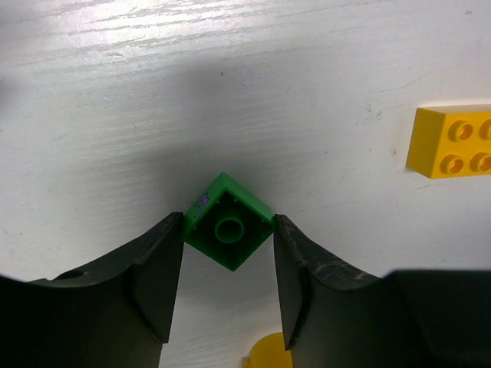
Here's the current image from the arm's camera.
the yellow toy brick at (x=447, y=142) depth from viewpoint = 13.8 cm.
